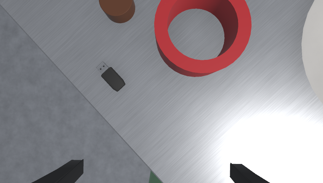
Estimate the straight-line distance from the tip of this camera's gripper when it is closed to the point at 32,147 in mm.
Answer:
1310

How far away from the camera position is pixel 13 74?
1.17 metres

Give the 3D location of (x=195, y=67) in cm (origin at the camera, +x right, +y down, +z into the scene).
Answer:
(3.6, -2.5, 21.0)

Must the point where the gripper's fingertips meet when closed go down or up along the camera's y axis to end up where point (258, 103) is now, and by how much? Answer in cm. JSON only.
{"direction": "up", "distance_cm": 3.8}

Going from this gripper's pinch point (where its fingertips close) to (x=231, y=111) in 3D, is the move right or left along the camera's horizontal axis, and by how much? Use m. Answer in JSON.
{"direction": "right", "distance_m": 0.095}

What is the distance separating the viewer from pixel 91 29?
10.24 inches

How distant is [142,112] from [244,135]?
13.7 centimetres

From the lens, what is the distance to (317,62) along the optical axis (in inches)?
9.60

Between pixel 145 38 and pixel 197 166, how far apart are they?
0.18m

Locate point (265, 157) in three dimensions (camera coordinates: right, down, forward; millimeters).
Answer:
(135, 87, 256)

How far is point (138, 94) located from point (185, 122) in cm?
7.2

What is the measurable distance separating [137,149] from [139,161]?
37.94 inches

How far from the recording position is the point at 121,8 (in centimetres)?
23.4

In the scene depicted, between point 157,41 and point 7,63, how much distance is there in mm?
1330

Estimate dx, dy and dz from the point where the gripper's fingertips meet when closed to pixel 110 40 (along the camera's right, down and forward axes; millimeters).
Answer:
(-65, -121, 122)

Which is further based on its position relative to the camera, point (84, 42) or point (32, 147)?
point (32, 147)

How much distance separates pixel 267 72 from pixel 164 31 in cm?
14.9

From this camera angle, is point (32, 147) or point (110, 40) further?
point (32, 147)

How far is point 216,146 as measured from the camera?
25.7 centimetres

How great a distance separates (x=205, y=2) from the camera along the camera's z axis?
23.9 centimetres

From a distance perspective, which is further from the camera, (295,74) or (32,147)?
(32,147)

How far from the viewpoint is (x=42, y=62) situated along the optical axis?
1.17 meters

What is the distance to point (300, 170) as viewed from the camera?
255mm

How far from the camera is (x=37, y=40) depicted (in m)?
0.26

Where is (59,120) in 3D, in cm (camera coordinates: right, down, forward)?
(-60.7, 17.5, 116.5)
